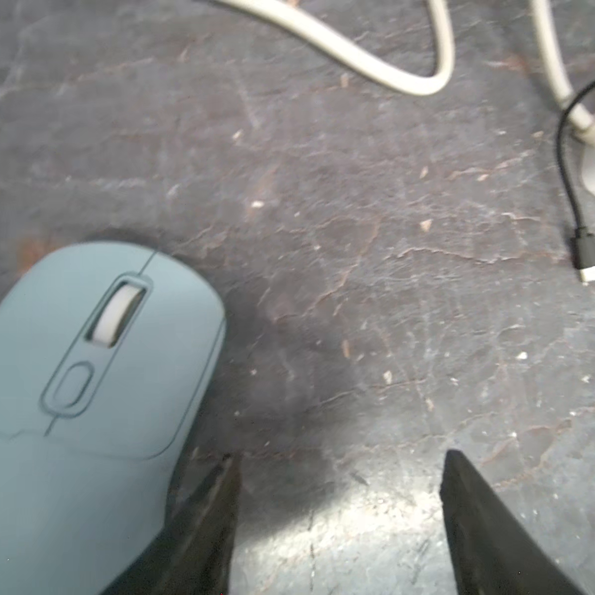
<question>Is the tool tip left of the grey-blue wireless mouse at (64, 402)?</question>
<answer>No.</answer>
